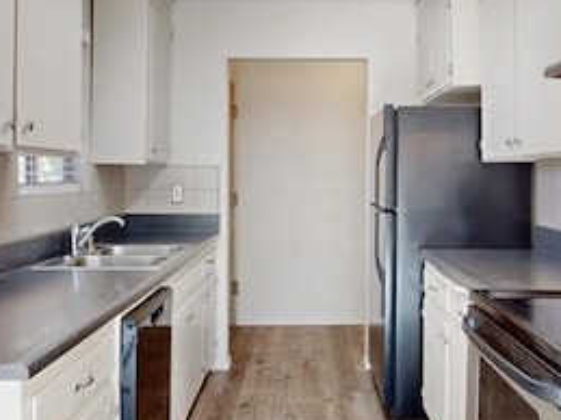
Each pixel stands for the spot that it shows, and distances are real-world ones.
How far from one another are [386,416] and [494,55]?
1899 mm

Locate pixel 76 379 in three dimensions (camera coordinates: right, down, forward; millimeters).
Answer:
(-493, 418, 1778)

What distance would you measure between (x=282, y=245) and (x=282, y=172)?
0.60 metres

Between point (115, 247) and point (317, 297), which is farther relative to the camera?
point (317, 297)

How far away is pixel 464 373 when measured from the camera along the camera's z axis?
250 cm

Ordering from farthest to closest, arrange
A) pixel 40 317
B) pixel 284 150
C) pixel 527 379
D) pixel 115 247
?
1. pixel 284 150
2. pixel 115 247
3. pixel 40 317
4. pixel 527 379

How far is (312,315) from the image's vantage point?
18.4ft

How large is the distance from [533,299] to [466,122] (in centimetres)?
150

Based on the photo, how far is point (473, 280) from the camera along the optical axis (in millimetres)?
2333

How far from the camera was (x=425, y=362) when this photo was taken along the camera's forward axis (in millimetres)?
3269

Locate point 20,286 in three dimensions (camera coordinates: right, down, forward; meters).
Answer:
(-0.87, 0.26, 2.44)

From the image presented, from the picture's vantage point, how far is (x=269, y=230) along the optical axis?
561 centimetres

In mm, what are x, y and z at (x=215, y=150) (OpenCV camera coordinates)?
(-388, -379, 4340)

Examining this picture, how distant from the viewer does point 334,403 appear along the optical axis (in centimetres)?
377

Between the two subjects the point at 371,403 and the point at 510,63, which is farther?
the point at 371,403

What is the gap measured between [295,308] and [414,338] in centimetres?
227

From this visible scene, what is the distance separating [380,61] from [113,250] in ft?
6.43

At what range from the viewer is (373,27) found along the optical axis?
166 inches

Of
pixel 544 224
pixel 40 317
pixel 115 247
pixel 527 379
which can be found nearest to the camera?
pixel 527 379

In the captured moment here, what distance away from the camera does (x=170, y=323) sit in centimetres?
283

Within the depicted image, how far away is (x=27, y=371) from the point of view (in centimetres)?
144

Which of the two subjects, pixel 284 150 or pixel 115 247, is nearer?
pixel 115 247

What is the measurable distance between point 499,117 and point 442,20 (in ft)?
2.61
